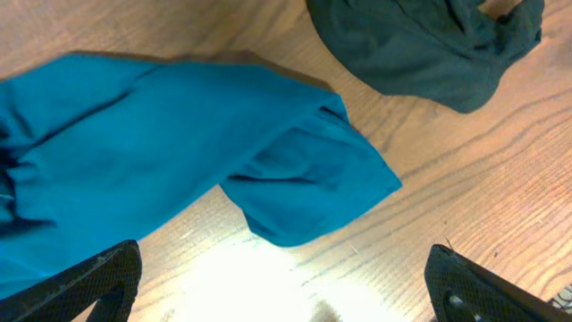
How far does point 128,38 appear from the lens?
0.313 metres

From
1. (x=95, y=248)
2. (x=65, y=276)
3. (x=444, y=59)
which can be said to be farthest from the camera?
(x=444, y=59)

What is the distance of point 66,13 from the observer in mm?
307

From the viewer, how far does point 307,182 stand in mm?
301

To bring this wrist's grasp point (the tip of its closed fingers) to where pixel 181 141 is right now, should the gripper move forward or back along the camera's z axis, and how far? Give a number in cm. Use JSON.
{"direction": "forward", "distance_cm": 18.5}

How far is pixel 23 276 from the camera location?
27.8 centimetres

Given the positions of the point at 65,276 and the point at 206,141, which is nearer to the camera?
the point at 65,276

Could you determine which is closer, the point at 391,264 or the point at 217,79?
the point at 217,79

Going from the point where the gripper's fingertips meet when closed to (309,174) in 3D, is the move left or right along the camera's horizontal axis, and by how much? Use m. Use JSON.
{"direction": "right", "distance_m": 0.028}

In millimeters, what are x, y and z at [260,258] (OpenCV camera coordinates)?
(-25, 109, 322)

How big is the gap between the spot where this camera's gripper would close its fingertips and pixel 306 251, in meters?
0.244

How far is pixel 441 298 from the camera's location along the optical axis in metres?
0.087

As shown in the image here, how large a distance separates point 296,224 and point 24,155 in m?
0.268

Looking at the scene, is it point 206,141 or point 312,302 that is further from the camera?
point 312,302

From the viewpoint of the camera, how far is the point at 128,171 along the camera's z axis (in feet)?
0.898

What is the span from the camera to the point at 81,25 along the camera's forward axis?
0.308m

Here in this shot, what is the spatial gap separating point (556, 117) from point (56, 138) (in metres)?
0.565

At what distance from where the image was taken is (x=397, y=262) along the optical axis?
33.8 cm

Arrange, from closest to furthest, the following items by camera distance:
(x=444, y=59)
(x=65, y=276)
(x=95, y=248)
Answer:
(x=65, y=276) → (x=95, y=248) → (x=444, y=59)

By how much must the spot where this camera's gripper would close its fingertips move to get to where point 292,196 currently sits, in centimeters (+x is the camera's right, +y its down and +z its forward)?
(1.0, 0.3, 20.2)

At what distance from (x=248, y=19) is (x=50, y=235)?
0.965ft

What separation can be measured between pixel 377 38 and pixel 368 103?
71 mm

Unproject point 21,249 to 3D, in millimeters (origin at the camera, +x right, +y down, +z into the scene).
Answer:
(-237, 81, 260)

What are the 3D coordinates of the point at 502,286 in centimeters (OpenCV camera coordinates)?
(5.1, 2.9, 6.6)

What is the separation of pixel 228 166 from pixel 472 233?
0.300 metres

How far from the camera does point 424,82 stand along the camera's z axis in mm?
320

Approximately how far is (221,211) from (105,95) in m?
0.168
